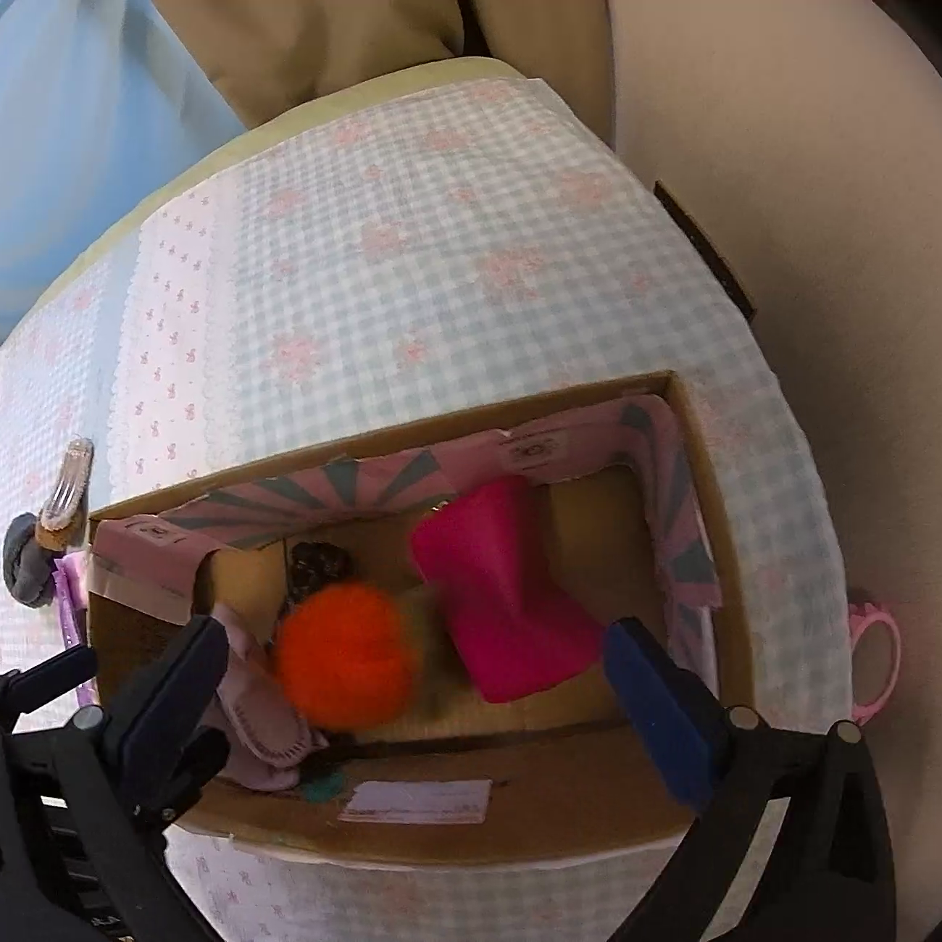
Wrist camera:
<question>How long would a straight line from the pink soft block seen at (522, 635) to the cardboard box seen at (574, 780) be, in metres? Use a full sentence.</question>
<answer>The distance separating the pink soft block seen at (522, 635) and the cardboard box seen at (574, 780) is roughly 0.073 m.</answer>
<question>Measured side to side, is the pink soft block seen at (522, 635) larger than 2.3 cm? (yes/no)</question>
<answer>yes</answer>
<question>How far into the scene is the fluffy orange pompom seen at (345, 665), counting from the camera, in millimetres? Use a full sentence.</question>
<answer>Seen from the camera, the fluffy orange pompom seen at (345, 665) lies at a depth of 187 mm.</answer>
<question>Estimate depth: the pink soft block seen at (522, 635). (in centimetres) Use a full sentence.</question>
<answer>The pink soft block seen at (522, 635) sits 18.0 cm from the camera.</answer>
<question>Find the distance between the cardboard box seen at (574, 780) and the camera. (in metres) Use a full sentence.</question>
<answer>The distance from the camera to the cardboard box seen at (574, 780) is 0.159 m.</answer>
